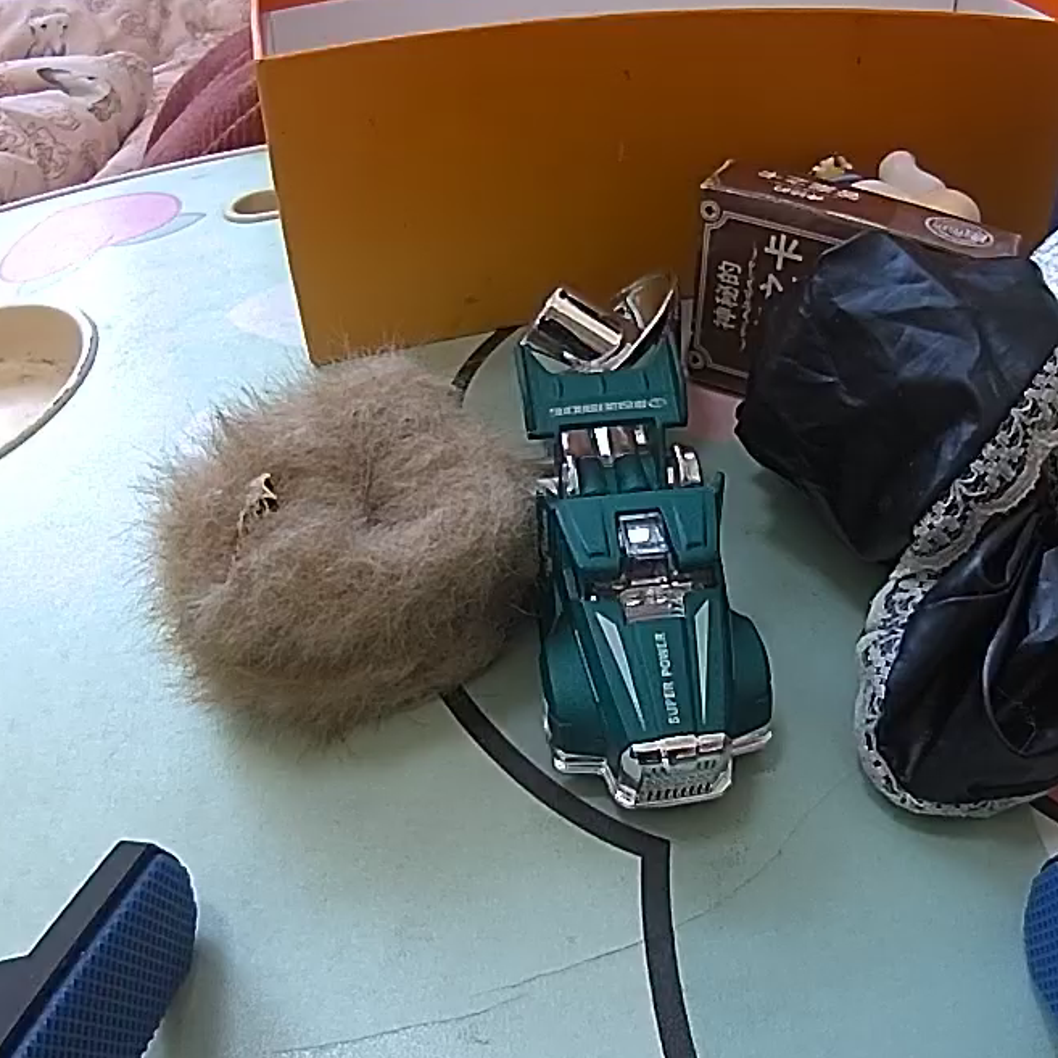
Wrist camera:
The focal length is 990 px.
> Would you say the brown fur scrunchie at (x=347, y=545) is wider than 2 cm? Answer yes or no.
Yes
> Does the orange box at (x=498, y=115) or the green toy car at (x=651, y=675) sit farther from the camera?
The orange box is further.
> Can you estimate how far the brown fur scrunchie at (x=347, y=545) is from the green toy car at (x=651, y=675)? Round it.
That's roughly 4 cm.
